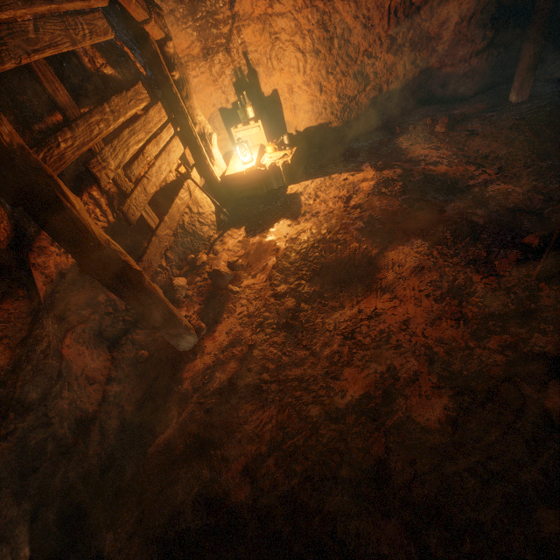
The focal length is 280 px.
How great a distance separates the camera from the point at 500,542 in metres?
1.70

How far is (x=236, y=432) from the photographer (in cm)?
255

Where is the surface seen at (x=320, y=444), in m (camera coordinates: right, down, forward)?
(0.34, 1.37, 2.32)

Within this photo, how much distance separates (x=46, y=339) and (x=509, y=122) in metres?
7.21

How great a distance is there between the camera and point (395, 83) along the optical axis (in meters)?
5.69

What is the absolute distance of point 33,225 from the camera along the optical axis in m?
2.74

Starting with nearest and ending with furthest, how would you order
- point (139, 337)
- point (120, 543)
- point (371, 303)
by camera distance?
point (120, 543)
point (371, 303)
point (139, 337)

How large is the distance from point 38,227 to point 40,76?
134 cm

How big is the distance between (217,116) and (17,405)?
6.23 meters

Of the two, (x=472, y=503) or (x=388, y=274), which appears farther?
(x=388, y=274)

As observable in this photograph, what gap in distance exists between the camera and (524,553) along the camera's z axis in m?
1.64

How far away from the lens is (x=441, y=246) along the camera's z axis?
3471 mm

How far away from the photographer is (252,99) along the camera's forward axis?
609 cm

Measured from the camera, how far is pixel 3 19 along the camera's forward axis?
2.20 metres

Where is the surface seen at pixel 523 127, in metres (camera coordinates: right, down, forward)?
(3.92, -2.46, 4.51)

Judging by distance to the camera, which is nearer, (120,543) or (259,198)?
(120,543)

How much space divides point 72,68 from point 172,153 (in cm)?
138

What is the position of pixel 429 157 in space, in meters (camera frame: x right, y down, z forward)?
(2.64, -2.18, 4.96)

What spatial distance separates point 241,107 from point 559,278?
5774 mm

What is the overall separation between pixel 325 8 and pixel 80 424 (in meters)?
7.11

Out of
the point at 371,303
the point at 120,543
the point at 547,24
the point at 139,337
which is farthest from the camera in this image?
the point at 547,24

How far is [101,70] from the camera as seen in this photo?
3.55 metres

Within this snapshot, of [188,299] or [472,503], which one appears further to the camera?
[188,299]
